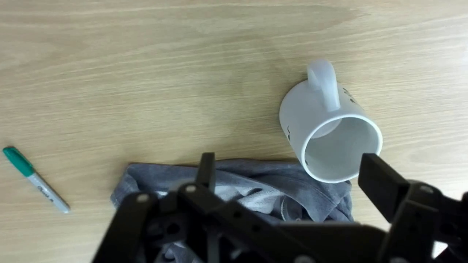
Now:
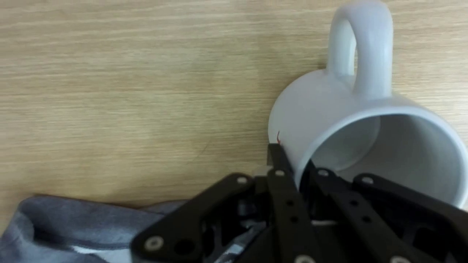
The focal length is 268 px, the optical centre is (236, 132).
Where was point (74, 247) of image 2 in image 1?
[159, 192]
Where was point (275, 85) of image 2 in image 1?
[279, 88]
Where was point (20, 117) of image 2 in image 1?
[120, 117]
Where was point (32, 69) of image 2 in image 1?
[128, 89]
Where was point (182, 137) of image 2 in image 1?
[222, 123]
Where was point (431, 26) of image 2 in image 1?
[374, 48]
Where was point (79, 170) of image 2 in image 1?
[158, 146]
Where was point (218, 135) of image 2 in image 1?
[244, 120]
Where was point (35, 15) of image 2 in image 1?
[129, 57]
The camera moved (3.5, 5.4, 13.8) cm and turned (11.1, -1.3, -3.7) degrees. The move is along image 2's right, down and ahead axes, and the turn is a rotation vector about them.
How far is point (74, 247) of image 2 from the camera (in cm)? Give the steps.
In image 1: (159, 192)
Lens distortion: small
Corrected for the turn = (159, 192) rotated by (-11.1, 1.3, 3.7) degrees = (155, 244)
Parallax in x = 155 - 74 = 81 px
Pixels from centre = 155 - 236 = -81 px
Depth = (focal length * move right - pixels from centre * move ahead) / parallax = (268 * 3.5 - (-81) * 13.8) / 81 = (938 - (-1117.8)) / 81 = 2055.8 / 81 = 25.4 cm
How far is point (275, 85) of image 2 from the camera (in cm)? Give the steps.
In image 1: (279, 88)
Lens distortion: small
Corrected for the turn = (279, 88) rotated by (-11.1, 1.3, 3.7) degrees = (286, 143)
Parallax in y = 143 - 85 = 58 px
Pixels from centre = 143 - 132 = 11 px
Depth = (focal length * move down - pixels from centre * move ahead) / parallax = (268 * 5.4 - 11 * 13.8) / 58 = (1447.2 - 151.8) / 58 = 1295.4 / 58 = 22.3 cm
